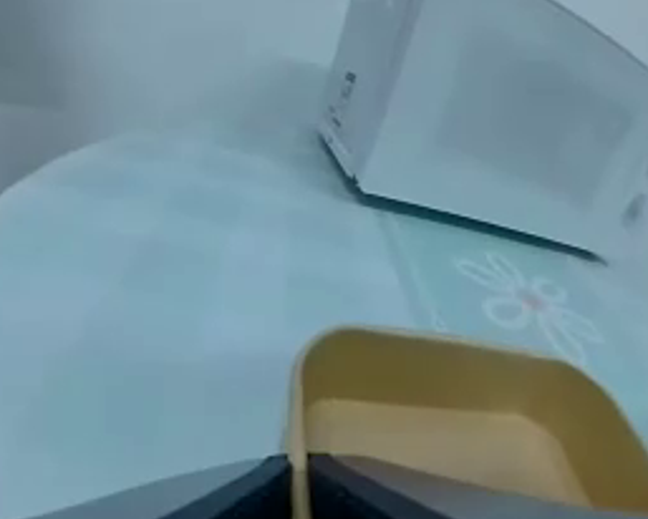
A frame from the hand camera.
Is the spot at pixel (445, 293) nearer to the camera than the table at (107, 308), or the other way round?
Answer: The table at (107, 308) is closer.
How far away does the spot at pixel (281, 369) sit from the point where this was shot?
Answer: Roughly 0.182 m.
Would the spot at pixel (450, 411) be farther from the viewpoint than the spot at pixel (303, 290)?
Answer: nope
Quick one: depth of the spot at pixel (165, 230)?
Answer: The camera is 0.254 m from the spot at pixel (165, 230).
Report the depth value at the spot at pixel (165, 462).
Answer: That's 0.123 m.
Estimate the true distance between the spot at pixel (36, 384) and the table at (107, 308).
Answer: Around 0.056 m, point to point.
